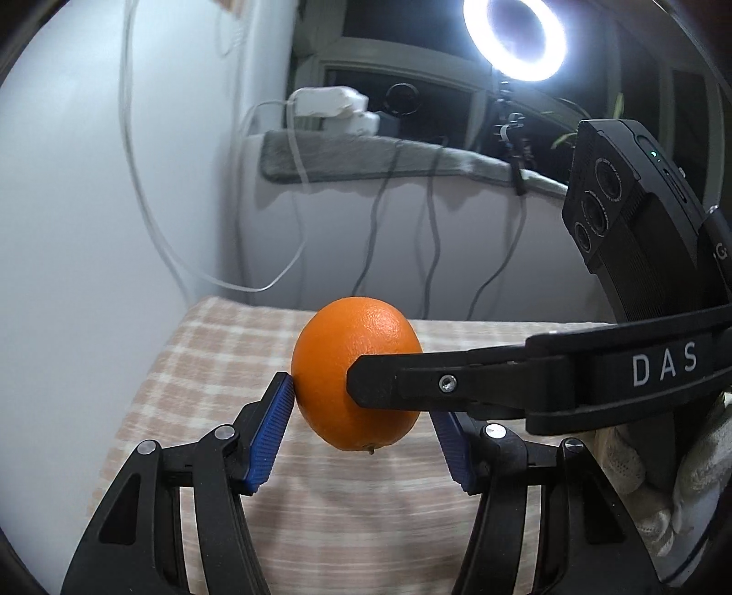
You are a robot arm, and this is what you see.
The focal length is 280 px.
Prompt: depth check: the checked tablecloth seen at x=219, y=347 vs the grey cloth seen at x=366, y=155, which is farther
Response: The grey cloth.

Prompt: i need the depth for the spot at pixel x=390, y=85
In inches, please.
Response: Around 35.4 in.

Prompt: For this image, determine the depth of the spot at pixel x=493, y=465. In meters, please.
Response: Around 0.061 m.

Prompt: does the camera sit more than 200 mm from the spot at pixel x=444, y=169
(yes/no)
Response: Yes.

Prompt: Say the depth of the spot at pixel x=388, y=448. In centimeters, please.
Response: Around 18.6 cm.

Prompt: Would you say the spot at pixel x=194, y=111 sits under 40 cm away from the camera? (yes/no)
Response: Yes.

